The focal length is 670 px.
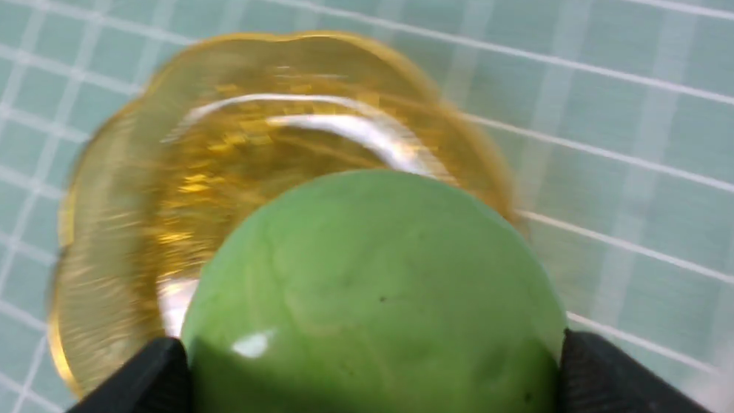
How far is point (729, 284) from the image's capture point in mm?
297

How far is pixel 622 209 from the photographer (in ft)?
1.02

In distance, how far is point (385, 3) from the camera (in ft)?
1.18

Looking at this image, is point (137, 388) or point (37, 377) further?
point (37, 377)

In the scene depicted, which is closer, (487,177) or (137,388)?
(137,388)

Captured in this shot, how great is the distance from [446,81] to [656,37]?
98 millimetres

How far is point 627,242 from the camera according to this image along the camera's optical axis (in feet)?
1.01

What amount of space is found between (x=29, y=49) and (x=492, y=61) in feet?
0.92

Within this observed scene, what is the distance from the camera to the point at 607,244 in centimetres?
31.1

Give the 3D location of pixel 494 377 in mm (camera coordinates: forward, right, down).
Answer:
(105, 20, 26)

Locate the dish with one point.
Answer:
(159, 183)

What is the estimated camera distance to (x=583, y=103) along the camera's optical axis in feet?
1.06

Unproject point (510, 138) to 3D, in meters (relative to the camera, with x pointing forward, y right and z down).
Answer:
(0.329, 0.069, -0.033)

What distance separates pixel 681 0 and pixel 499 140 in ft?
0.34

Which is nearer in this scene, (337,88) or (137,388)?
(137,388)

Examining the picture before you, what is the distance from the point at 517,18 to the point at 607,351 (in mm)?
255

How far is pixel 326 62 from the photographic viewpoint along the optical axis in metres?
0.33

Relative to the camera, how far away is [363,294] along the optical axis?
10.3cm
